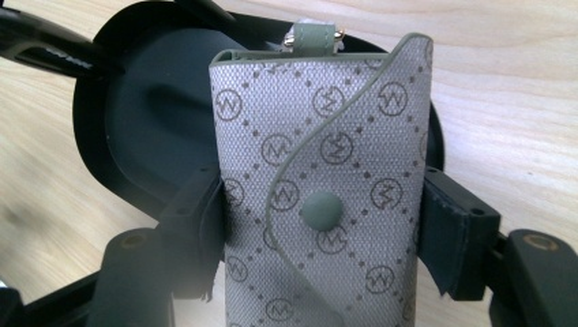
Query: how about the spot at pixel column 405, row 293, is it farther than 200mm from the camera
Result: no
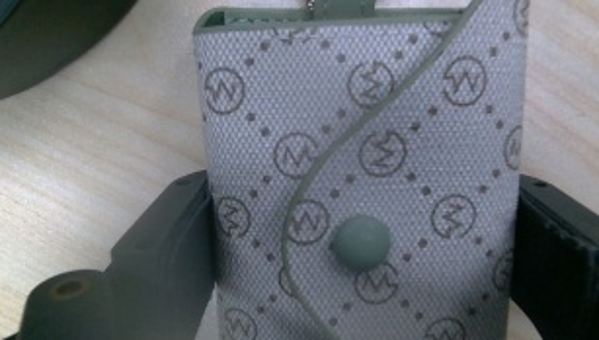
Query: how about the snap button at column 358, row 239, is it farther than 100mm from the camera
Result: no
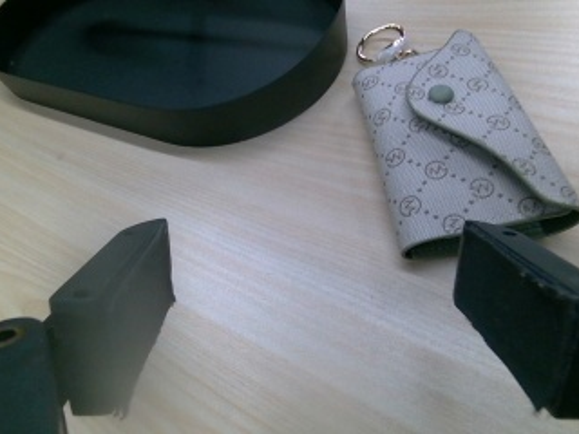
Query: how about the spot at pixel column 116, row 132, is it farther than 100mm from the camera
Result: yes
